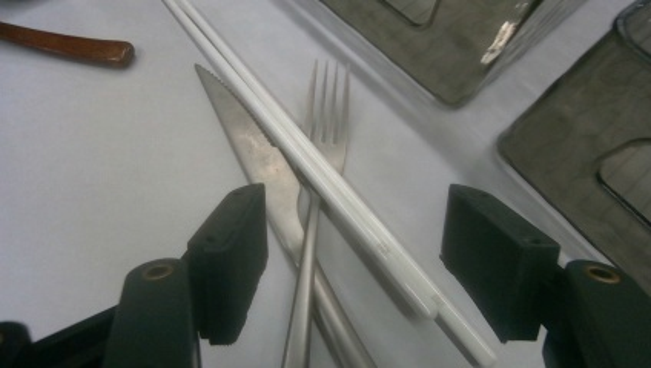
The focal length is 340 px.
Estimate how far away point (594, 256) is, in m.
0.156
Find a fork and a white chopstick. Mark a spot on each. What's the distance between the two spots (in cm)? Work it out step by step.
Fork: pixel (326, 120), depth ≈ 17.7 cm
White chopstick: pixel (421, 293), depth ≈ 13.7 cm
Difference across the image ≈ 8.8 cm
Depth difference = 17.7 − 13.7 = 4.0 cm
Straight-line distance = √(difference across the image² + depth difference²) = √(8.8² + 4.0²) = 9.7 cm
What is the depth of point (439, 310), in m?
0.140
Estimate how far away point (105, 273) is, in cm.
14.5
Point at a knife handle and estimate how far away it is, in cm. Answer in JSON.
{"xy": [109, 52], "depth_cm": 17.9}
